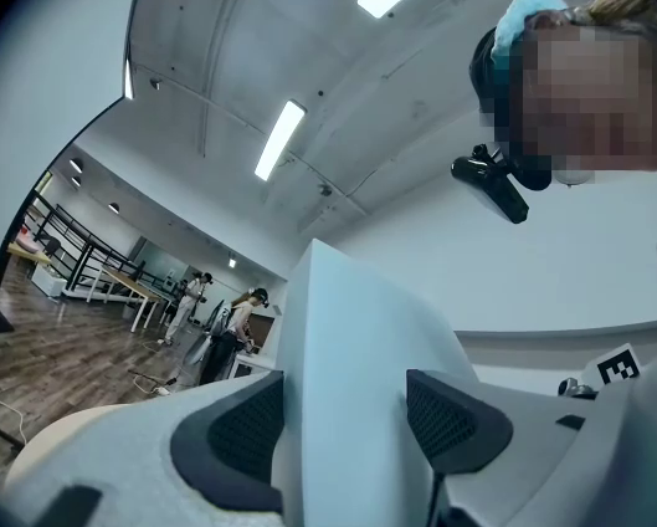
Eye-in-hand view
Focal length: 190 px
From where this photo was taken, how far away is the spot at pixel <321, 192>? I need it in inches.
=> 91.1 in
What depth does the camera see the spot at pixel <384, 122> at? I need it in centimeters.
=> 170.0 cm
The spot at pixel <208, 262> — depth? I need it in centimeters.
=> 570.0 cm
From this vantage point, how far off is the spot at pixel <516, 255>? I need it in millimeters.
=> 774 mm
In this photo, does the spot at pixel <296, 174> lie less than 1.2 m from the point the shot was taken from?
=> nope
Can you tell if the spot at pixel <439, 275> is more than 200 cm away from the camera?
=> nope
